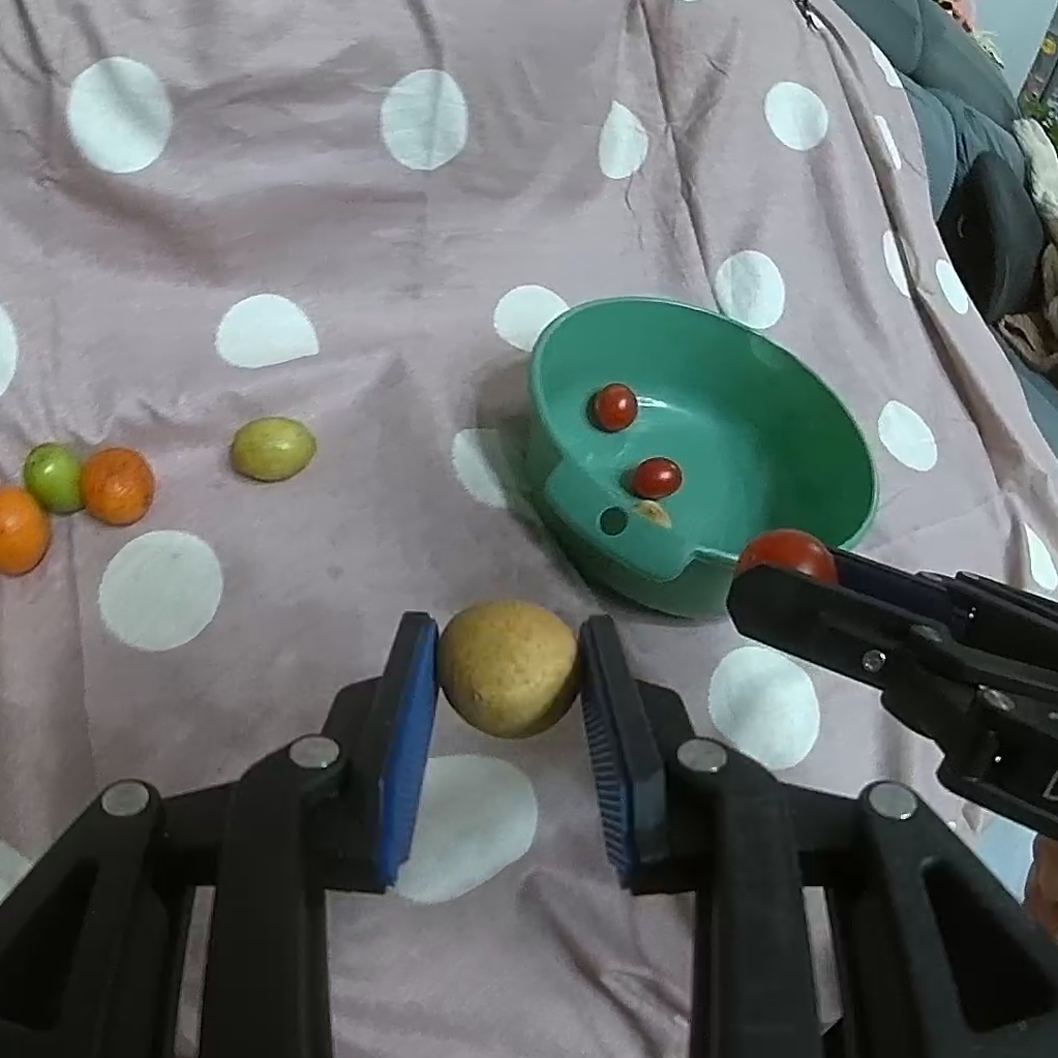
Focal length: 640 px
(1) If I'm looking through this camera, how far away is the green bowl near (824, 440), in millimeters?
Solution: approx. 365 millimeters
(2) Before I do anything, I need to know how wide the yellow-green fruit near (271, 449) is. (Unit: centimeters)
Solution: approx. 3.5 centimeters
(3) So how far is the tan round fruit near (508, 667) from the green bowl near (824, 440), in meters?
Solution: approx. 0.330 meters
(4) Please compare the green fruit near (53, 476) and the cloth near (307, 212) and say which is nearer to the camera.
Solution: the green fruit
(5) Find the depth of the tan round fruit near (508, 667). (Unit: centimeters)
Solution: approx. 10.4 centimeters
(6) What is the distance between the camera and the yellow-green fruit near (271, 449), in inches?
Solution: approx. 12.5 inches
